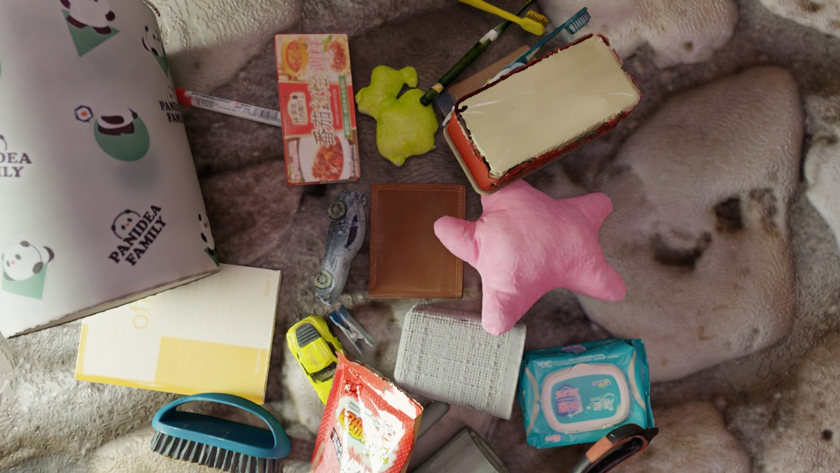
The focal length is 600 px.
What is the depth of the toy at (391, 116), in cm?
62.8
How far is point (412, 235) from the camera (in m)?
0.611
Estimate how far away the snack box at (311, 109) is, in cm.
62.5
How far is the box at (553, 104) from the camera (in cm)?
56.3
